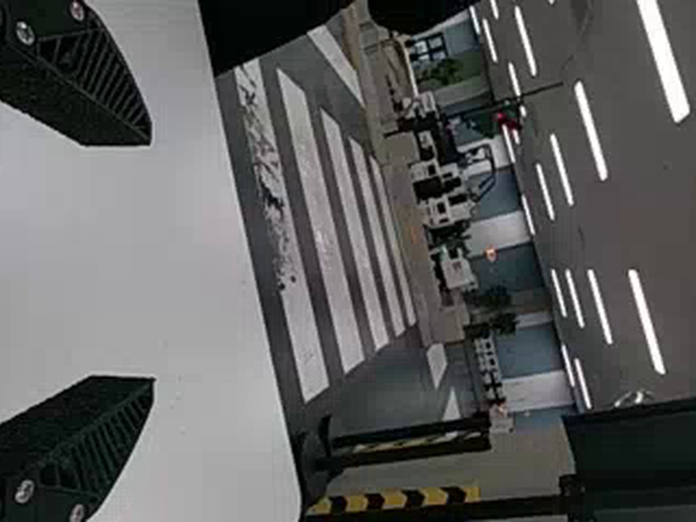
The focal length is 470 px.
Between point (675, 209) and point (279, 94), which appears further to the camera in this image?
point (675, 209)

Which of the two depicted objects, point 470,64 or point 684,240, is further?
point 470,64

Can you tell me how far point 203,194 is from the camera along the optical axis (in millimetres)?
592

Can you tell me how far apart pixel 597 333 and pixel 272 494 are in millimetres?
9481

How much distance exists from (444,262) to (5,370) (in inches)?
361.25

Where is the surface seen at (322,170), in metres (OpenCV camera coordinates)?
(-0.213, -0.748, 3.907)

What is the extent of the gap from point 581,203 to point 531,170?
4183 mm

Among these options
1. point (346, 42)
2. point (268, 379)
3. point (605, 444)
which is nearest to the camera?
point (268, 379)

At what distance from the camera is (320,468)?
2.340m

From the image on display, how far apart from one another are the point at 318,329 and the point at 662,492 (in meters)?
1.985

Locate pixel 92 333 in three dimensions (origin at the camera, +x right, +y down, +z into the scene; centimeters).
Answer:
(-21.2, 6.0, 37.9)

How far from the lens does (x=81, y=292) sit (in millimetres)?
377

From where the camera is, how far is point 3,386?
30.0 centimetres

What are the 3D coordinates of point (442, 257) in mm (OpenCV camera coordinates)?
(1810, -64, 9251)

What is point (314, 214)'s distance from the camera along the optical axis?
3.389 m

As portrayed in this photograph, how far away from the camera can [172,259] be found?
0.503 metres

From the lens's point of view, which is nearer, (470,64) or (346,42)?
(346,42)

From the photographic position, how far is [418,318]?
6.580 m

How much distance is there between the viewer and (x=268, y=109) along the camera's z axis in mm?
3019

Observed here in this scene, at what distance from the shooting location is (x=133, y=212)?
1.518ft

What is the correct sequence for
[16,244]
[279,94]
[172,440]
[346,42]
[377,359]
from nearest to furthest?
[16,244] < [172,440] < [279,94] < [377,359] < [346,42]

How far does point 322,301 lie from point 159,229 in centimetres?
268.8

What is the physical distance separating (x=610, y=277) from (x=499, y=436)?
5.142m
